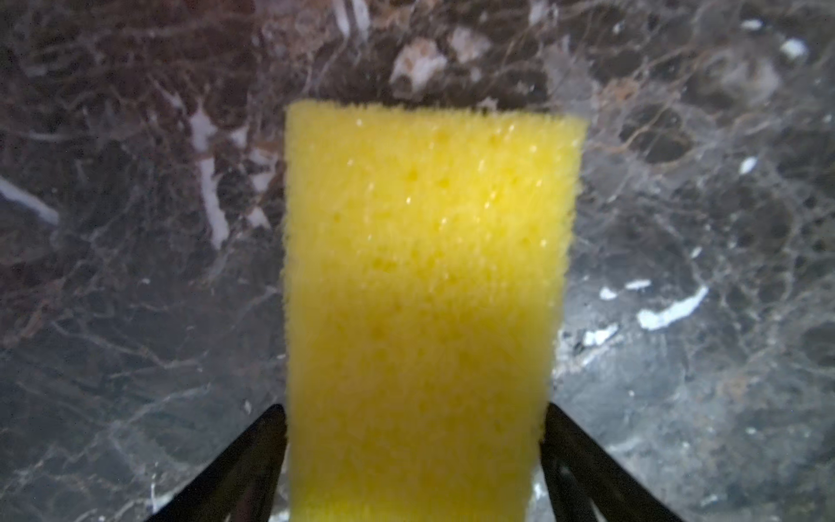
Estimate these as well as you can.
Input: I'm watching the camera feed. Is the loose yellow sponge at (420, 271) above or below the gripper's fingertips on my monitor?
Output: Above.
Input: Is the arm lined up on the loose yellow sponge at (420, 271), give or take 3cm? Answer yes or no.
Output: No.
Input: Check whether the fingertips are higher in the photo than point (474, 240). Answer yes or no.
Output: No.
